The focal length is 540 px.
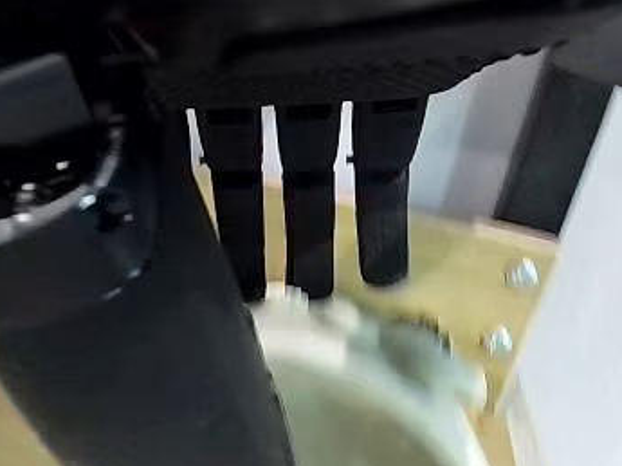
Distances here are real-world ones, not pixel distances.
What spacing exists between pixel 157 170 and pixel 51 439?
0.131 feet

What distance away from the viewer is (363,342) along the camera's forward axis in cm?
15.7

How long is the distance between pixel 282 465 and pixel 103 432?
28 millimetres

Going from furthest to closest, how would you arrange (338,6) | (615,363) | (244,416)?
(615,363), (244,416), (338,6)

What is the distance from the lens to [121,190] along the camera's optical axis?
0.056 metres

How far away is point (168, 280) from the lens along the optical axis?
6.2 cm

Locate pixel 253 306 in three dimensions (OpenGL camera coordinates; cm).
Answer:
(-1.7, -2.1, -15.6)

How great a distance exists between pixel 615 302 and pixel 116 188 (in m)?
0.189

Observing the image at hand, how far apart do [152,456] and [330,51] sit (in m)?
0.056

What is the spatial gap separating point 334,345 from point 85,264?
0.354ft

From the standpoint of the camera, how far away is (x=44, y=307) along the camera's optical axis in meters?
0.058

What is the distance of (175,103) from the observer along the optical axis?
65mm

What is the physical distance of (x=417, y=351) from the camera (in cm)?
15.8

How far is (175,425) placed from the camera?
70mm

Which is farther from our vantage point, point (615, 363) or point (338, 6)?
point (615, 363)

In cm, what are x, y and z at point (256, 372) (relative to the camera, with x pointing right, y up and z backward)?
(-0.8, -2.0, -7.6)

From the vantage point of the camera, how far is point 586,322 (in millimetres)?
200

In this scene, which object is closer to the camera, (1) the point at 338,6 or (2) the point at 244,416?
(1) the point at 338,6

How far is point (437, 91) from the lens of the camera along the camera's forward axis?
0.083m

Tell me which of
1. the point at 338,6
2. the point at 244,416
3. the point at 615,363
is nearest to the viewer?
the point at 338,6

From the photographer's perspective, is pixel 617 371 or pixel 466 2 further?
pixel 617 371

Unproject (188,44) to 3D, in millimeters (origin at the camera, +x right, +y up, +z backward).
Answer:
(-12, 19, -54)

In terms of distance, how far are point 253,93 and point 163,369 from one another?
1.48 inches
